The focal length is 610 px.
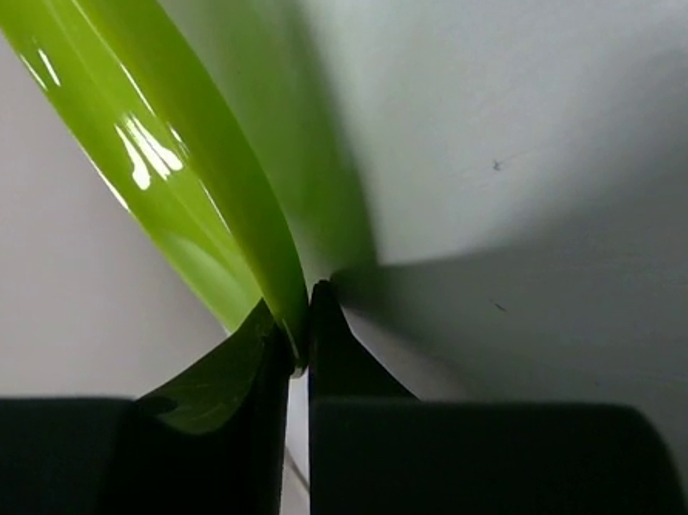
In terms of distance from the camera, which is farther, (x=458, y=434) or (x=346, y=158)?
(x=346, y=158)

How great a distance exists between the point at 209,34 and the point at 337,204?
2.29 inches

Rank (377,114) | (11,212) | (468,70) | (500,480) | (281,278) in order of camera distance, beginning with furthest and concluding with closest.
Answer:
(11,212), (281,278), (377,114), (468,70), (500,480)

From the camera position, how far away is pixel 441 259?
86 mm

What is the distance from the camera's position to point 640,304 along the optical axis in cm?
5.4

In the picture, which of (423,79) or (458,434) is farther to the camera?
(423,79)

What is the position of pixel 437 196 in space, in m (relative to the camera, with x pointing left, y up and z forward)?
(-0.012, 0.008, 0.078)

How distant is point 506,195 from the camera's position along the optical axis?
0.064 metres

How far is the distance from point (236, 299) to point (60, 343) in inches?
22.54

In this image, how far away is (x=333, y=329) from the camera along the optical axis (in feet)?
0.365

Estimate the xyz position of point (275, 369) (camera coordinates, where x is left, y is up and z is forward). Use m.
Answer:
(0.010, -0.017, 0.092)

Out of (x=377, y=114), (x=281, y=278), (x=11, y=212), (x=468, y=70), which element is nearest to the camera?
(x=468, y=70)

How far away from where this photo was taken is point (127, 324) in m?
0.702

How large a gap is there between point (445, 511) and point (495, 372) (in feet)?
0.197

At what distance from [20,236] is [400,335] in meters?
0.676

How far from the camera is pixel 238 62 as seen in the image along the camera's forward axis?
130 mm

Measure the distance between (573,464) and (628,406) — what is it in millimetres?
35

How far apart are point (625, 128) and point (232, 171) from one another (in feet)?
0.211

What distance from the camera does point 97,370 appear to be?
691 mm

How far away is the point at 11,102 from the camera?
0.685 m

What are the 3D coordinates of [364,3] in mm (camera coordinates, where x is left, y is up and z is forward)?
(-2, 30, 71)

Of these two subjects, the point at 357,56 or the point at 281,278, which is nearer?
the point at 357,56

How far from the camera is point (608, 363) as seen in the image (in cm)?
6.3
